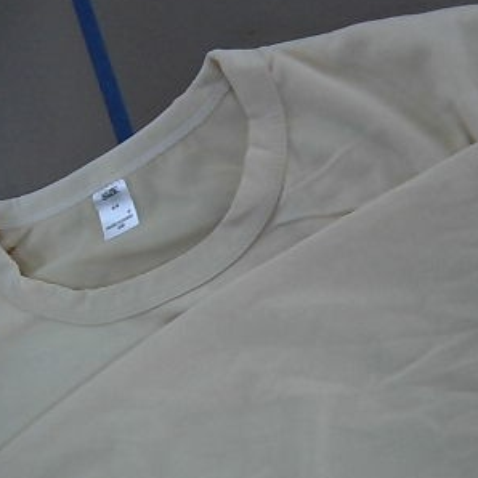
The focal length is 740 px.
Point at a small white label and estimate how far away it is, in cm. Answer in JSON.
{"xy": [116, 207], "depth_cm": 36.5}
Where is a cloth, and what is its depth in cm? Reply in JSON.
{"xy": [416, 294], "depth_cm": 29.5}
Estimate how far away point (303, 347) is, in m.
0.317
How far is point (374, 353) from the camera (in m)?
0.302
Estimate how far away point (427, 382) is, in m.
0.285
